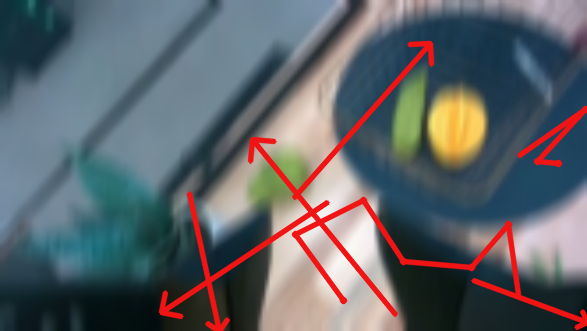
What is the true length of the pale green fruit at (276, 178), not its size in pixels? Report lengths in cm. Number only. 10.1
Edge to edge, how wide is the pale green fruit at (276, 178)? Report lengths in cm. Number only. 6.7
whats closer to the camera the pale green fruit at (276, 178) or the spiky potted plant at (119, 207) spiky potted plant
